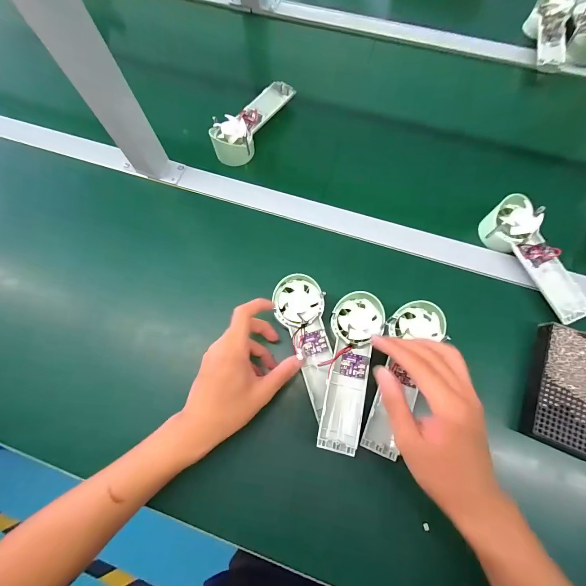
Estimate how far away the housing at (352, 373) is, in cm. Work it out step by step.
Edges: (364, 291), (328, 450)
True size ≈ 19.0 cm
Apparent size = √((364 − 328)² + (450 − 291)²) = 163 px
Focal length ≈ 300 px
Distance from the camera = focal length × true size ÷ apparent size = 300 × 19.0 ÷ 163 = 35.0 cm
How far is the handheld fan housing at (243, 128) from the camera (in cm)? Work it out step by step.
Edges: (281, 81), (225, 165)
True size ≈ 16.5 cm
Apparent size = √((281 − 225)² + (165 − 81)²) = 101 px
Distance from the camera = focal length × true size ÷ apparent size = 300 × 16.5 ÷ 101 = 49.0 cm
